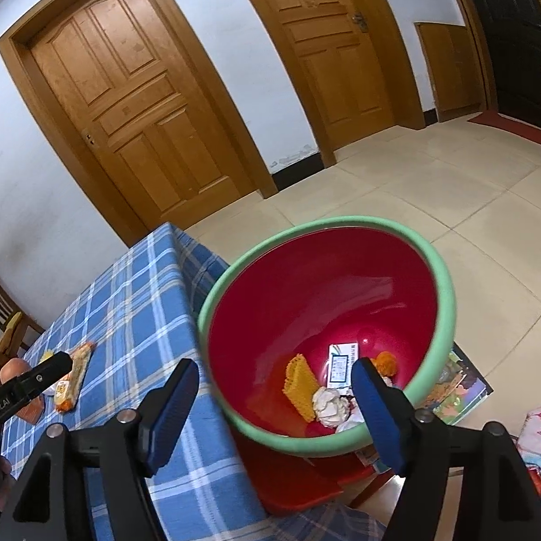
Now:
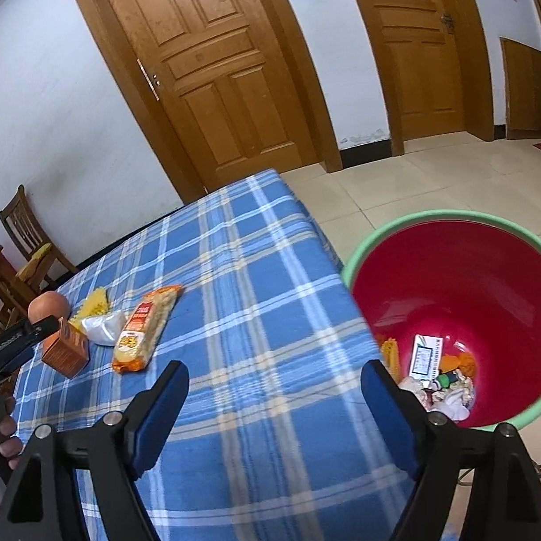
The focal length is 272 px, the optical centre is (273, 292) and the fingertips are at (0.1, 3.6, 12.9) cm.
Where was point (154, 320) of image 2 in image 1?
[76, 371]
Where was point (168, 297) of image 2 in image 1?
[84, 351]
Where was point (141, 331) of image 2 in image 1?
[67, 380]
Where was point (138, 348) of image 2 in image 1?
[66, 393]
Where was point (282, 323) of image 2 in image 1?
[145, 361]
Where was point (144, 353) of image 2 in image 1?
[71, 396]
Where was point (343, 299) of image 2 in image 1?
[184, 335]
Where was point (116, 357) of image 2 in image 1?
[55, 402]
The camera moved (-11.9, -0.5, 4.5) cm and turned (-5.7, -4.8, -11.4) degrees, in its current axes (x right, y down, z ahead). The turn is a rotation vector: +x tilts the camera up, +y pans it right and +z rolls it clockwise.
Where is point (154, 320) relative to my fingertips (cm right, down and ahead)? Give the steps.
Same point in image 1: (76, 371)
Lens distortion: too large to triangulate
Estimated depth ~ 24.0 cm
Right of the camera ~ -11.3 cm
Down from the camera ~ 2.6 cm
From the fingertips = (right, down, depth) - fingertips = (-11.3, 2.6, 24.0) - (0.1, 3.6, 12.9) = (-11.4, -1.0, 11.1) cm
Between the fingers? no
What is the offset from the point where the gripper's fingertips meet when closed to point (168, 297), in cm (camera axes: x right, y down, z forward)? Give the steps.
Same point in image 1: (84, 351)
Lens distortion: too large to triangulate
Estimated depth ~ 25.8 cm
Right of the camera ~ -10.5 cm
Down from the camera ~ 0.4 cm
From the fingertips = (right, down, depth) - fingertips = (-10.5, 0.4, 25.8) - (0.1, 3.6, 12.9) = (-10.6, -3.2, 12.9) cm
Between the fingers? no
